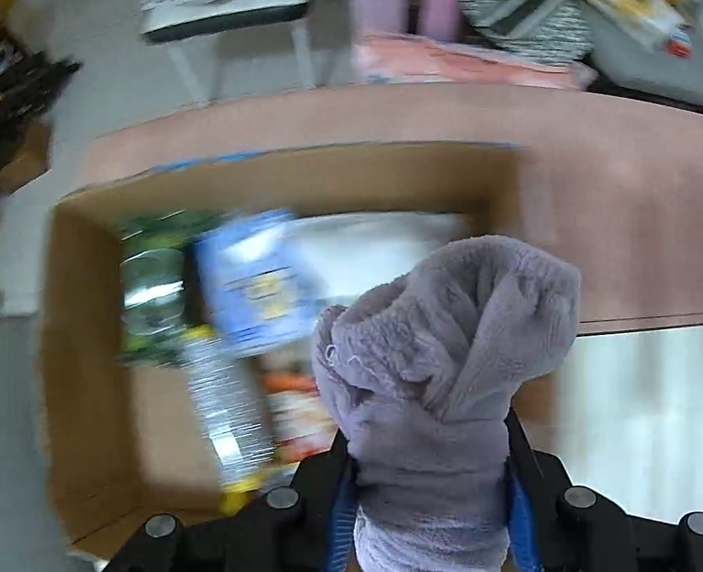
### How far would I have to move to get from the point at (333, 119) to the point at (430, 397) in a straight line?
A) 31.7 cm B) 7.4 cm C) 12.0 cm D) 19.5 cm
A

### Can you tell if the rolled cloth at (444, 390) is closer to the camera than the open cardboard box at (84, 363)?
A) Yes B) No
A

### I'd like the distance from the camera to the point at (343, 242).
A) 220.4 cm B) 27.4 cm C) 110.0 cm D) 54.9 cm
B

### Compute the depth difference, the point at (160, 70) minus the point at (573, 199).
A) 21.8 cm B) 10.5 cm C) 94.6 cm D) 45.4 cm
C

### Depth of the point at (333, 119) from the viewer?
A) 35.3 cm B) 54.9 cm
A

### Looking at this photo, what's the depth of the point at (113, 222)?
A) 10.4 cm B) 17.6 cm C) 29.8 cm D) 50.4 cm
C

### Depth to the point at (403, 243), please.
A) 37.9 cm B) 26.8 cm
B

